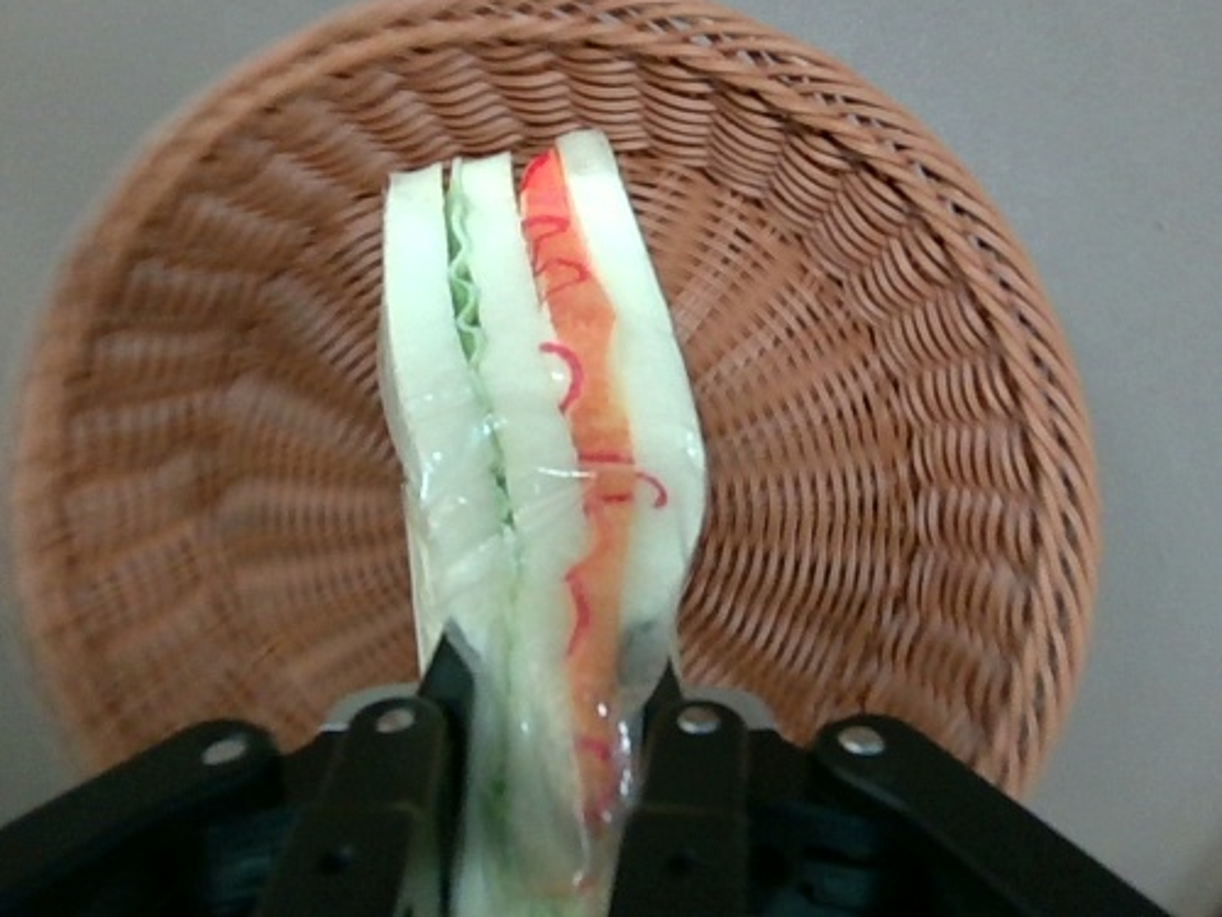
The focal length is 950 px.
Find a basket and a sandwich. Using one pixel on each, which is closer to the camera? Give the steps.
Basket: pixel (873, 380), depth ≈ 28.8 cm
Sandwich: pixel (543, 453), depth ≈ 14.2 cm
Comparison: 14.2 < 28.8
Closer: sandwich
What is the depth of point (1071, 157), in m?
0.292
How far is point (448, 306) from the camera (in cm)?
15.5
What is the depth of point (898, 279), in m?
0.261
